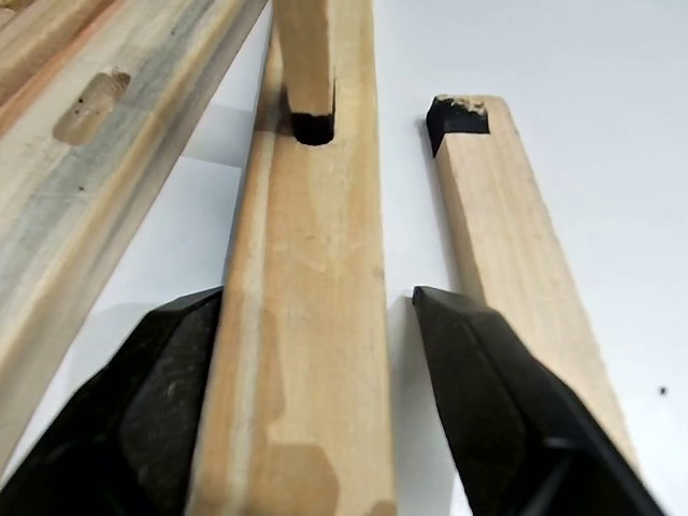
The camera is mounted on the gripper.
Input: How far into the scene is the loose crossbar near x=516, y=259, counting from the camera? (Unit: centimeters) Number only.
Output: 10.2
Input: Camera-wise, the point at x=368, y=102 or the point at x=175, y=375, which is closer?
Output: point at x=175, y=375
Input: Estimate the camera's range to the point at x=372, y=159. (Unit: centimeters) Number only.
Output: 9.8
